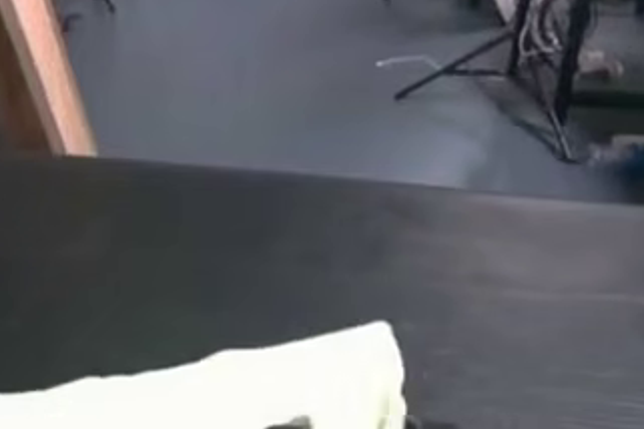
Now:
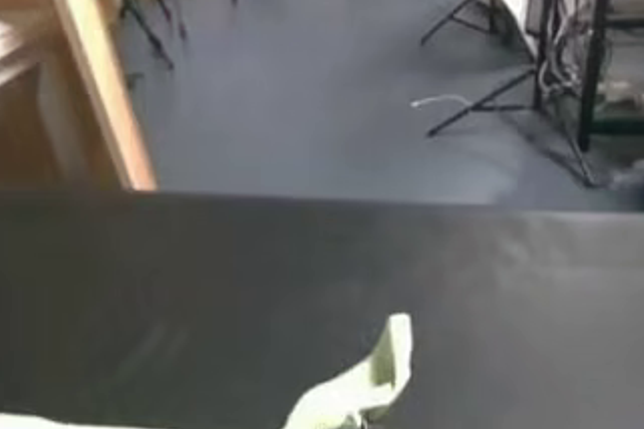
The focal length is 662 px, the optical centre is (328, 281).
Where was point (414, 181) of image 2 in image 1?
[379, 148]
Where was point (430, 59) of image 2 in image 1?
[395, 16]
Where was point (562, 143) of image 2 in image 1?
[538, 114]
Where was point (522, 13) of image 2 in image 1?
out of view
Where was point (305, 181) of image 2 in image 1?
[261, 143]
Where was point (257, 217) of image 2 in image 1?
[243, 207]
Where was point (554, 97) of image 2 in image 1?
[531, 64]
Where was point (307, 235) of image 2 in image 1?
[323, 240]
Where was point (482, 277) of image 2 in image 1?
[612, 325]
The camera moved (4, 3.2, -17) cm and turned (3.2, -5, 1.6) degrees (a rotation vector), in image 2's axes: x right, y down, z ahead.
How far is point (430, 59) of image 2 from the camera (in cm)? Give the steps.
Same point in image 1: (395, 16)
Lens distortion: small
Without the rotation = (395, 16) rotated by (-3.2, 5, -1.6) degrees = (445, 53)
Parallax in x = 445 - 430 = 15 px
Pixels from centre = 445 - 328 = 117 px
Depth = (focal length * move right - pixels from centre * move ahead) / parallax = (662 * 4 - 117 * (-17)) / 15 = (2648 - (-1989)) / 15 = 4637 / 15 = 309.1 cm
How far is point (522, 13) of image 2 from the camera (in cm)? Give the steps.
Same point in image 1: out of view, so can't triangulate
Depth: about 286.1 cm
